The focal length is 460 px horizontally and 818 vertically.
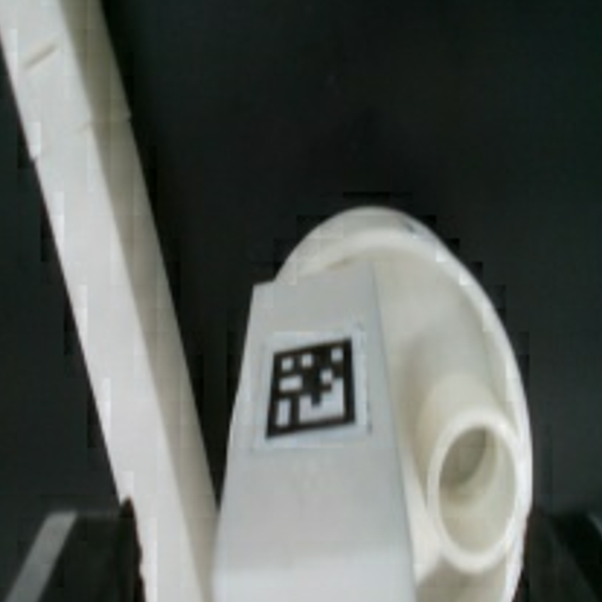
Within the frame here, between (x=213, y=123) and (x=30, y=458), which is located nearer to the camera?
(x=213, y=123)

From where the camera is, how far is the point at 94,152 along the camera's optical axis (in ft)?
0.474

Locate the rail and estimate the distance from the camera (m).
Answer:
[103,303], 0.150 m

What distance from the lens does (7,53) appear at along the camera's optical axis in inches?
5.57

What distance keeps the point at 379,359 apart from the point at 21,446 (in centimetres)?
16.3

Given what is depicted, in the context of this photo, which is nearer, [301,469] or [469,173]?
[301,469]

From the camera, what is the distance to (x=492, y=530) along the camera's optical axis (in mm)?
158

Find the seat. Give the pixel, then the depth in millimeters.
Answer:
(364, 332), 113 millimeters

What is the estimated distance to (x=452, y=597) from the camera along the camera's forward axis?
17.1 cm

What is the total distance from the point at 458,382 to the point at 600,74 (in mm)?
79

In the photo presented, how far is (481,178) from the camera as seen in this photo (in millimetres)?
168

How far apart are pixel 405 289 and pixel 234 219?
6.6cm

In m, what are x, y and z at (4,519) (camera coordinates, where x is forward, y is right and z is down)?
(0.198, -0.128, 0.053)

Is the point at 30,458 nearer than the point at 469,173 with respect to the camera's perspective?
No

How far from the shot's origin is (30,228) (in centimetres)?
18.1

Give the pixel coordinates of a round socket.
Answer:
(472,478)

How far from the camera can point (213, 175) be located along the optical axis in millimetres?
174

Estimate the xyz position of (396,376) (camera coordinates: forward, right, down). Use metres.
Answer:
(0.169, 0.035, 0.016)

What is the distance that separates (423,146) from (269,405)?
9.4 cm

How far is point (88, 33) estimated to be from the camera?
15.3 cm
